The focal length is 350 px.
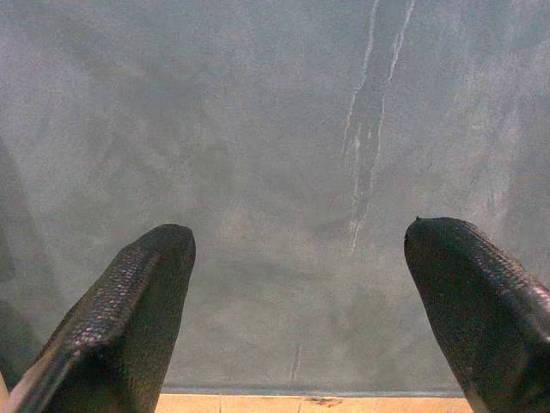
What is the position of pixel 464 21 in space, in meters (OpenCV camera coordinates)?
(0.223, -0.221, 0.417)

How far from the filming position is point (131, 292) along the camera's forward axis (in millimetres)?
64

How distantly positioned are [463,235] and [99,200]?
0.516 metres

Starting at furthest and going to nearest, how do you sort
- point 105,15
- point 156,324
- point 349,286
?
point 349,286 → point 105,15 → point 156,324

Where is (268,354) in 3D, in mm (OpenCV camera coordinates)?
(-19, 298, 699)

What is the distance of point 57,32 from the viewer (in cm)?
39.4

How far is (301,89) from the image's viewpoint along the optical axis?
44.2cm

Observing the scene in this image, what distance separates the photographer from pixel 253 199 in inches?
20.30

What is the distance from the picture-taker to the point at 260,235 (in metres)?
0.549

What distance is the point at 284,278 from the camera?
0.598 meters

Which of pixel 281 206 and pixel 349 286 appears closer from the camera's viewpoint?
pixel 281 206

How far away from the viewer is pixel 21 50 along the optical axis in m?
0.401

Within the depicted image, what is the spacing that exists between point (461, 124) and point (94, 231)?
55.3 cm

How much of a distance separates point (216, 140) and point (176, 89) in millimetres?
80

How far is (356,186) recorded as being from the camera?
517mm

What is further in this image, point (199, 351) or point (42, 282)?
point (199, 351)

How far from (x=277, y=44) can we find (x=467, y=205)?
37.9 cm

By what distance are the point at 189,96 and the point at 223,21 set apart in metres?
0.097

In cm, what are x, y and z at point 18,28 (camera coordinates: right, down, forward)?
(-29.0, -19.7, 39.0)

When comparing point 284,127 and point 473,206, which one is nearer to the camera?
point 284,127

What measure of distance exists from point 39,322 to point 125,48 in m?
0.499

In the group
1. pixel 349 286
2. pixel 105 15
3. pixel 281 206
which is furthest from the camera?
pixel 349 286

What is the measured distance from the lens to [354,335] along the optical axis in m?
0.686
